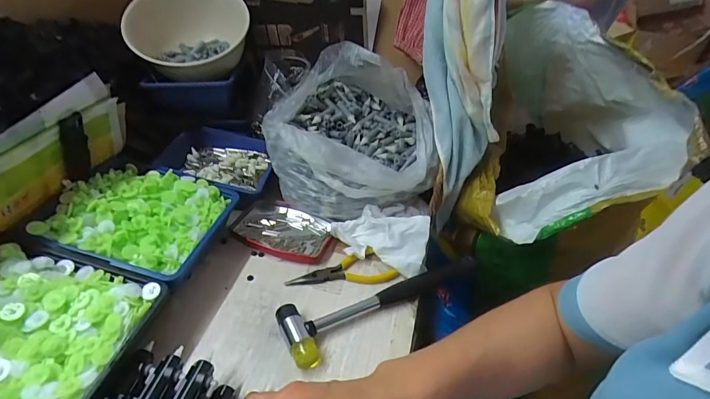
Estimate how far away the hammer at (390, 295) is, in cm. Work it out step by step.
Opposite edges: (275, 319), (475, 266)
Real size parallel to the image plane ≈ 22.1 cm
Size in the image = √((475 − 275)² + (319 − 266)²) = 207 px
Focal length ≈ 400 px
Depth = focal length × real size / size in the image = 400 × 22.1 / 207 = 42.7 cm
